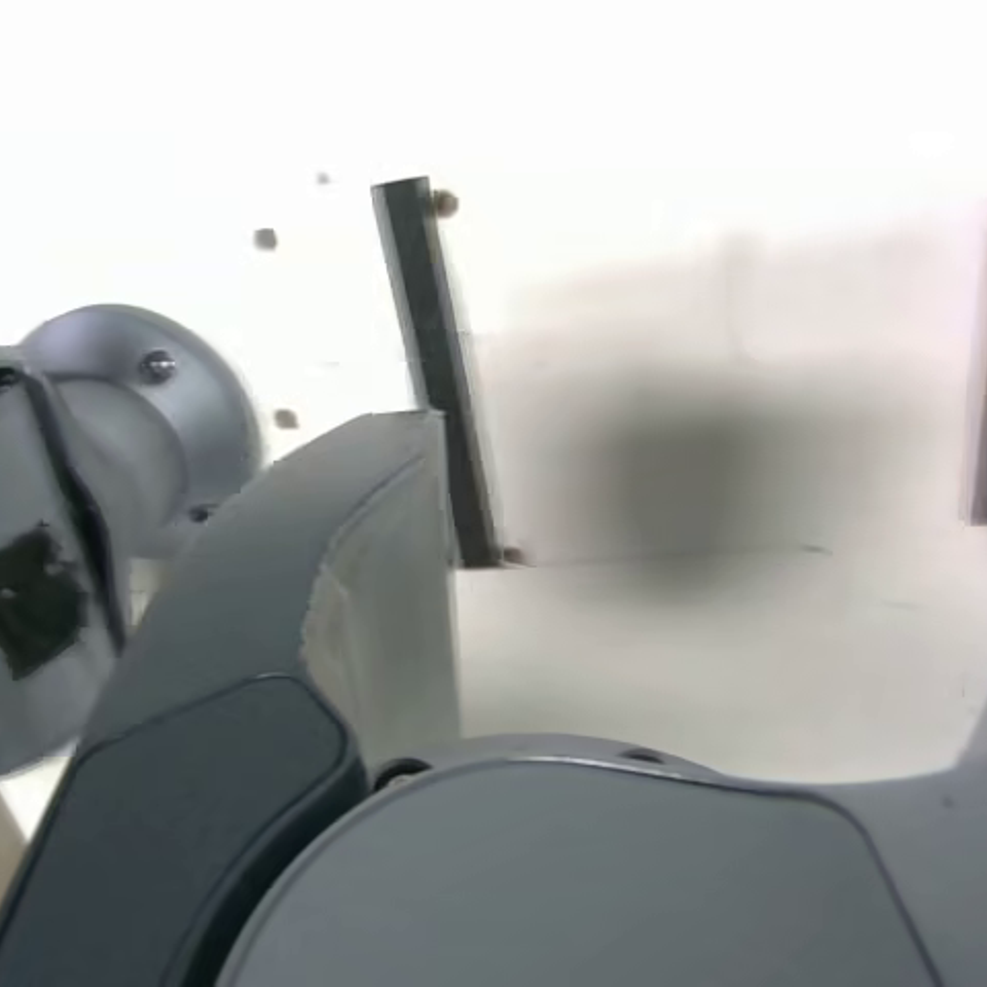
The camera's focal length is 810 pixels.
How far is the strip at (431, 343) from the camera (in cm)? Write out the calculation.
Actual size ≈ 14.8 cm
Edge pixels: (398, 182), (479, 567)
Apparent size = √((479 - 398)² + (567 - 182)²) = 393 px
Depth = focal length × actual size / apparent size = 810 × 14.8 / 393 = 30.5 cm
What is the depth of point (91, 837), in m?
0.063
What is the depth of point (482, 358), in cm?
28.6
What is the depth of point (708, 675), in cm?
33.2
